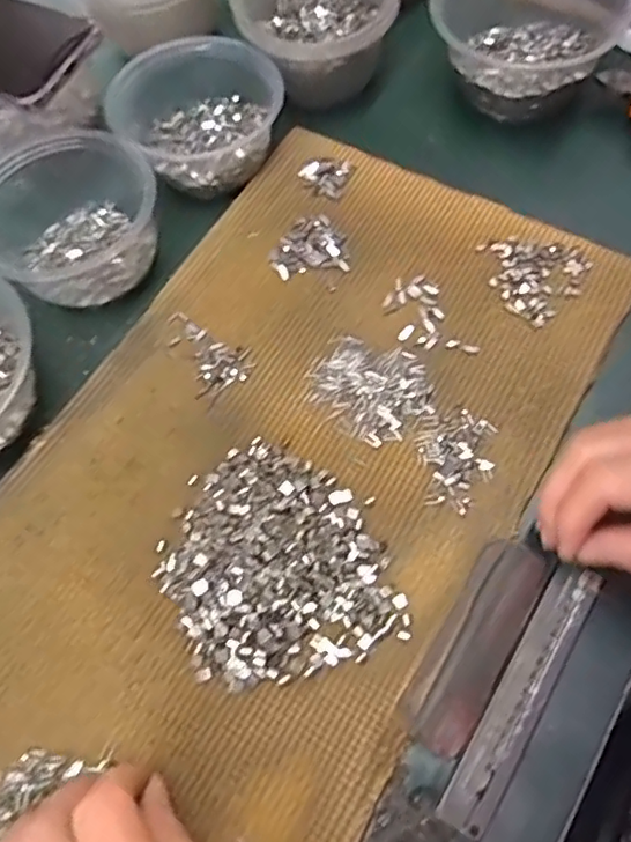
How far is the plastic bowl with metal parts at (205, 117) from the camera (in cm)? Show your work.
Opposite edges: (103, 107), (283, 107)
Actual span ≈ 12.5 cm
Apparent span = 283 - 103 = 180 px
Focal length ≈ 660 px
Depth = focal length × actual span / apparent span = 660 × 12.5 / 180 = 45.8 cm
